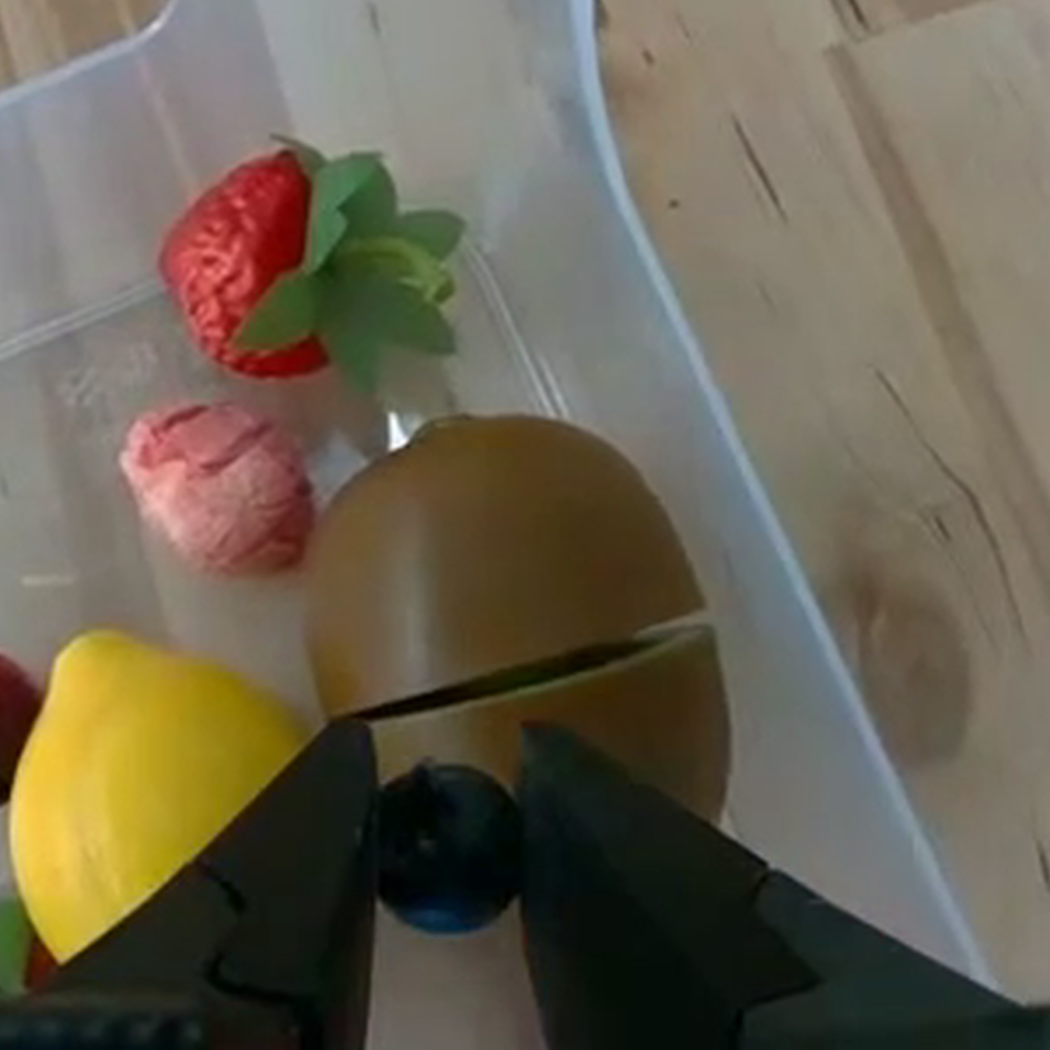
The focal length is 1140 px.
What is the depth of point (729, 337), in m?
0.179
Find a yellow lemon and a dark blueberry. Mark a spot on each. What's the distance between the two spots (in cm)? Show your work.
Yellow lemon: at (162, 743), depth ≈ 13.9 cm
Dark blueberry: at (449, 831), depth ≈ 9.7 cm
Offset across the image ≈ 3.2 cm
Depth offset = 13.9 − 9.7 = 4.2 cm
Straight-line distance = √(offset across the image² + depth offset²) = √(3.2² + 4.2²) = 5.3 cm
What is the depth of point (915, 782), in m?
0.169
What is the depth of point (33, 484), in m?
0.185
